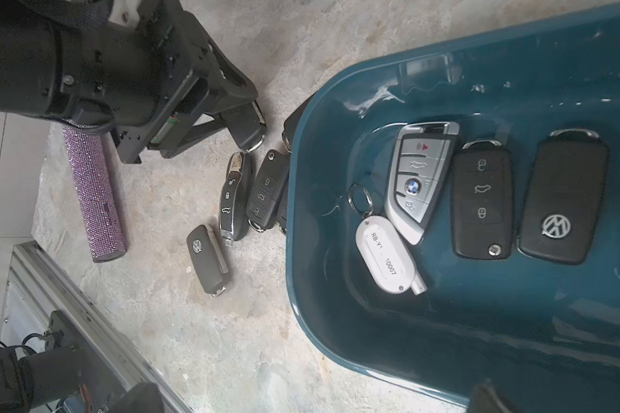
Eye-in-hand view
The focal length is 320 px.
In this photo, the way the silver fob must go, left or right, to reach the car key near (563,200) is right.
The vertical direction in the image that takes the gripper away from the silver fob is down.
